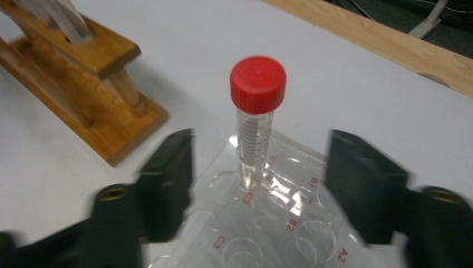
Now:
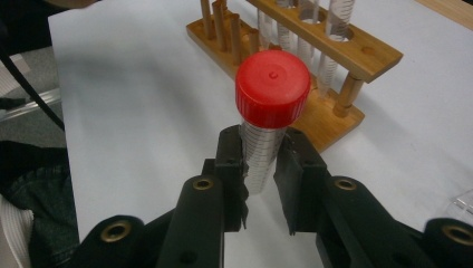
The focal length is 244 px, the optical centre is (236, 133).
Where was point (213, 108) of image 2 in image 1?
[14, 139]
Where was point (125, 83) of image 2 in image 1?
out of view
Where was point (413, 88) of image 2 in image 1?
[225, 73]
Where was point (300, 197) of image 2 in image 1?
on the gripper
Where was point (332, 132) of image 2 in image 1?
[127, 134]
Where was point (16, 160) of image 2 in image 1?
out of view
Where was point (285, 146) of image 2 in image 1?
on the gripper
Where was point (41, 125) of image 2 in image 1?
out of view
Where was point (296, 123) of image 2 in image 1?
[90, 134]
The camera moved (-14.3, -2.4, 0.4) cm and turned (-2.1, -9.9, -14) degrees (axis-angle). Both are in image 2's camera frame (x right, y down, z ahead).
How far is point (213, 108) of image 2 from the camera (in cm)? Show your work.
Same point in image 1: (14, 139)
Lens distortion: small
With the camera's turn undone = (14, 139) rotated by (2.1, 9.9, 14) degrees = (86, 87)
Disparity in x = 86 - 213 = -127 px
Pixels from centre = 86 - 236 = -150 px
Depth = (focal length · move right - pixels from centre · move ahead) / disparity = (244 · (-14.3) - (-150) · 0.4) / (-127) = (-3489.2 - (-60)) / (-127) = -3429.2 / (-127) = 27.0 cm
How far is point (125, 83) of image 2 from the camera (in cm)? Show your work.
Same point in image 1: out of view, so can't triangulate
Depth by eye ≈ 29.0 cm
